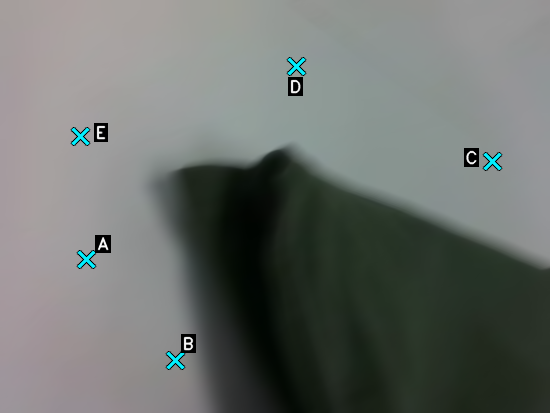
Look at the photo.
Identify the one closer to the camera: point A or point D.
point A
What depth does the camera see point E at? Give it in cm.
about 18.9 cm
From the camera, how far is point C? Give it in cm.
about 44.8 cm
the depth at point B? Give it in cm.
about 17.6 cm
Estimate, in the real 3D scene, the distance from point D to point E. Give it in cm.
about 15.6 cm
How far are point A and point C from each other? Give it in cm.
about 37.6 cm
